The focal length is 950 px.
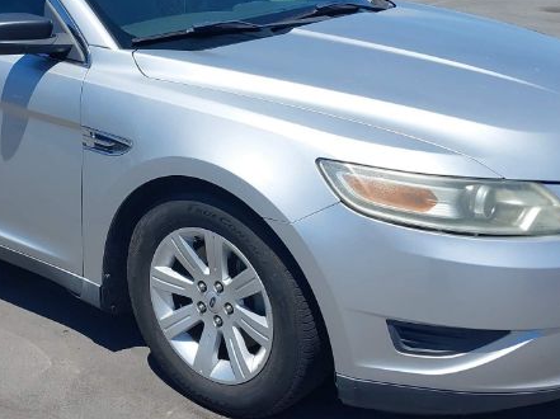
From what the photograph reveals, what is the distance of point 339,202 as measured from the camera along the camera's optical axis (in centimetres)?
287

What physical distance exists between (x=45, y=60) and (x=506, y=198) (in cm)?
183

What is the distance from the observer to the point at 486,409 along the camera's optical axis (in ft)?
9.76

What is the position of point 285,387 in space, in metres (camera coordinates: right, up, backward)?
(0.01, -0.58, -3.16)

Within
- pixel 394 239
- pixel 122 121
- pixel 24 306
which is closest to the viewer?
pixel 394 239

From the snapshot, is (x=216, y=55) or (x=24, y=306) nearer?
(x=216, y=55)

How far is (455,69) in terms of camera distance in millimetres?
3433

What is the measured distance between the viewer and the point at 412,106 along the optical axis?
120 inches

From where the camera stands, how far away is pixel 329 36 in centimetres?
375

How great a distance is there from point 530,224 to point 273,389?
0.99 m

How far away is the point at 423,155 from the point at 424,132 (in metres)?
0.11

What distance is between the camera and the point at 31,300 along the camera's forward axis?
438 cm

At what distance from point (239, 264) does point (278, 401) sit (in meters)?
0.47

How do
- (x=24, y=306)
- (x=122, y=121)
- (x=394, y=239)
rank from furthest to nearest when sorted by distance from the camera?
(x=24, y=306) → (x=122, y=121) → (x=394, y=239)

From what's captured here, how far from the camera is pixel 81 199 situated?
3.52 metres

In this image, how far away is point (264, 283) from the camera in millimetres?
3068

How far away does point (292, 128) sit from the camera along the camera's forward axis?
298cm

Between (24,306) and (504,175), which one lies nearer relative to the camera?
(504,175)

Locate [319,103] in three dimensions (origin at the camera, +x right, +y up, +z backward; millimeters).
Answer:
(126, 342, -3068)

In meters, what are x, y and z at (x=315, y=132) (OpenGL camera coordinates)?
(0.11, 0.24, -2.95)

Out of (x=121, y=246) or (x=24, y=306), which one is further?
(x=24, y=306)

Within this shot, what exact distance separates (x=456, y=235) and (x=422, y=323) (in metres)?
0.28

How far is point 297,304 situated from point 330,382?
28.5 inches
